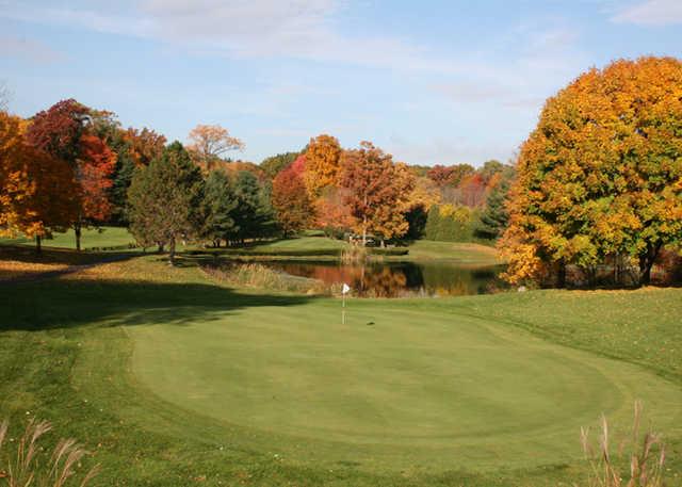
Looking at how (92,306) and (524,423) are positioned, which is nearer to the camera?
(524,423)

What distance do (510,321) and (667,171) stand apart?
11825mm

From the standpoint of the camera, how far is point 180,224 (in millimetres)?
47094

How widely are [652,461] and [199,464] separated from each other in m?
6.27

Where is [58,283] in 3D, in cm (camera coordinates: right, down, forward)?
(-1475, 211, 3425)

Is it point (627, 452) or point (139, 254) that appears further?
point (139, 254)

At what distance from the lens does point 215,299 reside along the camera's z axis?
29734mm

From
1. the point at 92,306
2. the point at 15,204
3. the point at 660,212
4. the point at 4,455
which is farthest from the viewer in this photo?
the point at 15,204

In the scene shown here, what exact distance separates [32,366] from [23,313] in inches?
331

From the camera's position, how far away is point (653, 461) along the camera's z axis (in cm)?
926

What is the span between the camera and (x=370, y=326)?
19781 mm

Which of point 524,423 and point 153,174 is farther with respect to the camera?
point 153,174

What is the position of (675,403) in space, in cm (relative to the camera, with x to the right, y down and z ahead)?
(639, 306, 1258)

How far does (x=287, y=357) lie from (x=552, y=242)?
2067 centimetres

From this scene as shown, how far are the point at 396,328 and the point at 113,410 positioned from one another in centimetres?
1000

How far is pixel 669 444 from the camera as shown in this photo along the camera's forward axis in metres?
10.1

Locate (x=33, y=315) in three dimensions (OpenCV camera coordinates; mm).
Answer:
(-9891, 2331, 21141)

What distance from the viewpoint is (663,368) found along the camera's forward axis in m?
15.9

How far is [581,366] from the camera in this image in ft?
50.5

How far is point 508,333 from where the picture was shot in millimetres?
20500

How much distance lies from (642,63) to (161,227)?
3301 cm

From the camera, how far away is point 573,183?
31.0 m

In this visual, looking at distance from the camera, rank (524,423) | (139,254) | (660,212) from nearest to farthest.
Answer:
(524,423) → (660,212) → (139,254)
